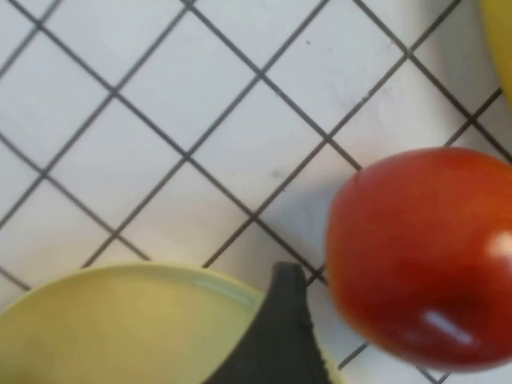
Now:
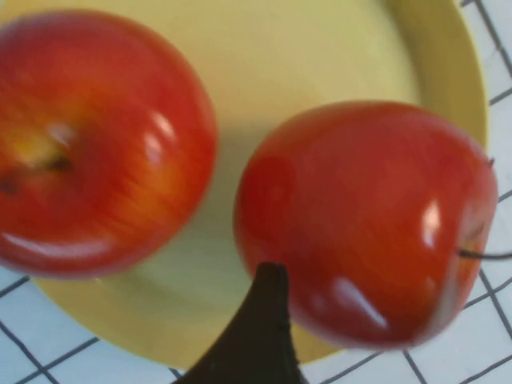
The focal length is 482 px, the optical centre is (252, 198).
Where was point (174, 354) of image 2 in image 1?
out of view
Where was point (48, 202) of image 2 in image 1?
out of view
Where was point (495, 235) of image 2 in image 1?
out of view
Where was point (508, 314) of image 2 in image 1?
out of view
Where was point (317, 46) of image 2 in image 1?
[185, 345]
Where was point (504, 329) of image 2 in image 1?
out of view
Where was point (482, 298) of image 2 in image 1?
out of view
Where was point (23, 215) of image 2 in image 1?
out of view
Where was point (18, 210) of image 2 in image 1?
out of view
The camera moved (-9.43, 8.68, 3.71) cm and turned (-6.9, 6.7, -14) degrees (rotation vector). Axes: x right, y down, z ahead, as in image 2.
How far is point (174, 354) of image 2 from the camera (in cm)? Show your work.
In image 1: out of view, so can't triangulate
Estimated depth ≈ 21.2 cm
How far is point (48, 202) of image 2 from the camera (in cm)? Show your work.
In image 1: out of view, so can't triangulate
Estimated depth ≈ 12.9 cm
